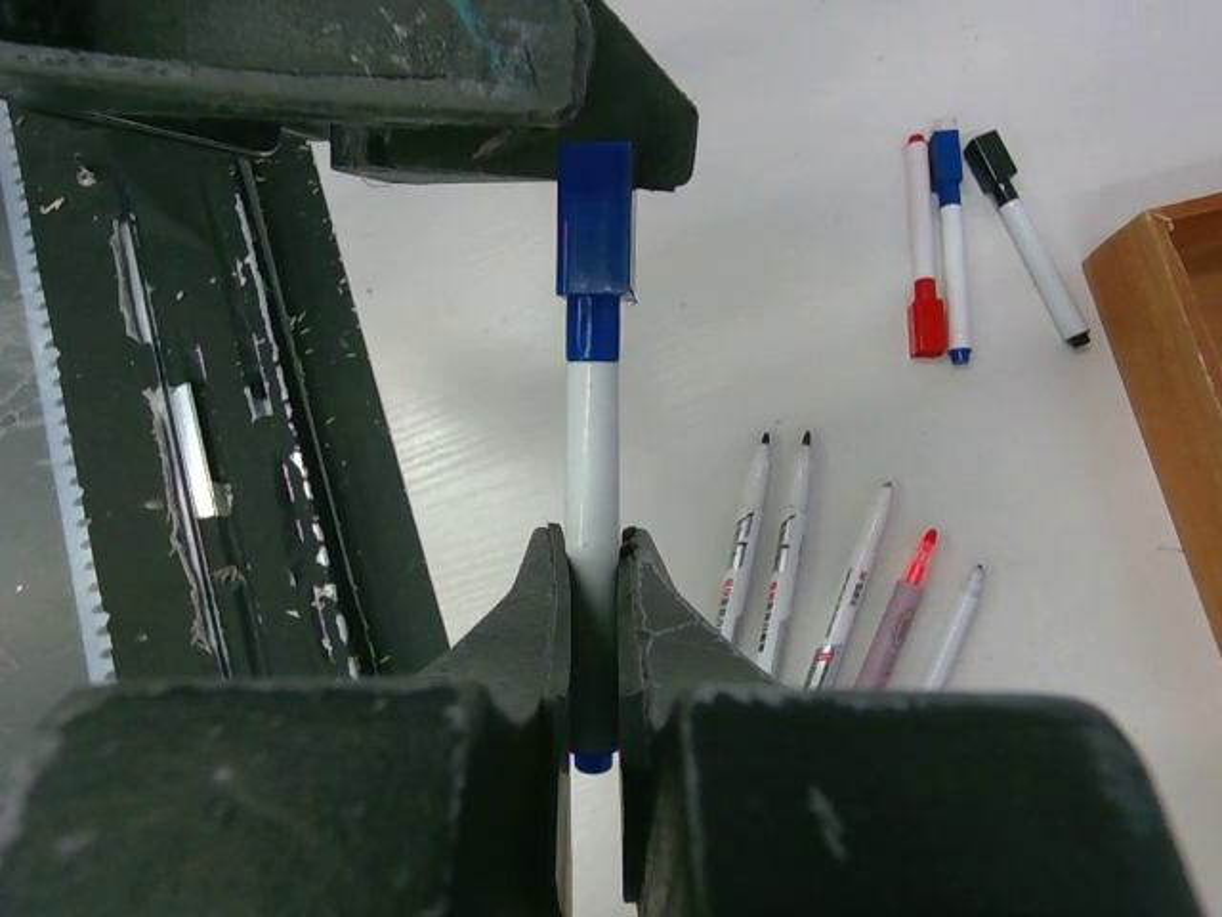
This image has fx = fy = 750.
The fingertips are 0.18 m off the table.
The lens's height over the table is 0.33 m.
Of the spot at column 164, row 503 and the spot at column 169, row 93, the spot at column 164, row 503 is lower.
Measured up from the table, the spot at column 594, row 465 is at 0.21 m.
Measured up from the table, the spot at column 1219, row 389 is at 0.05 m.
